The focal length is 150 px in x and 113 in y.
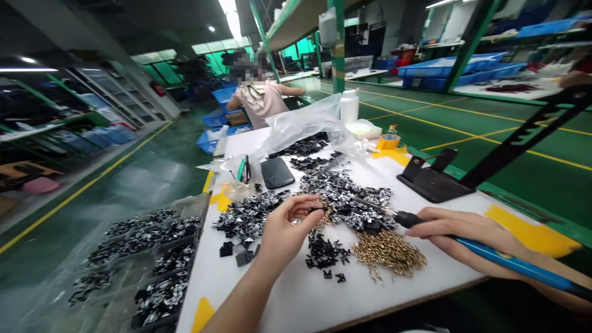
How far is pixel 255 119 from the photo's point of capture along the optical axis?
129.2 centimetres

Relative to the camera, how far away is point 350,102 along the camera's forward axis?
550 mm

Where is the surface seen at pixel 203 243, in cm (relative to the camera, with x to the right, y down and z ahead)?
(-19.2, 21.2, 32.3)

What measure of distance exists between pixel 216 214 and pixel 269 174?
246 millimetres

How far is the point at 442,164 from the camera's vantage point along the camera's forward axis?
1.126 feet

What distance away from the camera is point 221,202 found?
41.2cm

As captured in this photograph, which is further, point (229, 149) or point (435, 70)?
point (435, 70)

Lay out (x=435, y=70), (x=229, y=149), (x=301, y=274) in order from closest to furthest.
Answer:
(x=301, y=274), (x=229, y=149), (x=435, y=70)

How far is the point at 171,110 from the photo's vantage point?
4.406 metres

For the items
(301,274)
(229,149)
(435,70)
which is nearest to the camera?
(301,274)

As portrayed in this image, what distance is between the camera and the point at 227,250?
0.291m

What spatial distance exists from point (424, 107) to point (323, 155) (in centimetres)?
65.8

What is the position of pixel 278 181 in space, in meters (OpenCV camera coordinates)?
(-0.058, 0.069, 0.514)

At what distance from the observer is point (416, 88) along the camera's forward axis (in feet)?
3.224

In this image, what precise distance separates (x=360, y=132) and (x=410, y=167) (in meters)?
0.264

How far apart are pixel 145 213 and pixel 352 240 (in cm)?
76.0

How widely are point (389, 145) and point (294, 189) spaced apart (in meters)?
0.350

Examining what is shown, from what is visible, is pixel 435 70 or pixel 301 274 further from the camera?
pixel 435 70

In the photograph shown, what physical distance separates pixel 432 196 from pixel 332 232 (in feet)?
0.766

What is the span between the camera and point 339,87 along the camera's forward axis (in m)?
0.683

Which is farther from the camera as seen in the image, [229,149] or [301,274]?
[229,149]

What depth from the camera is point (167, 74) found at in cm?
730.5

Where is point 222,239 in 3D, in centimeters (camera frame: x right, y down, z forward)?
(-14.9, 19.4, 31.0)
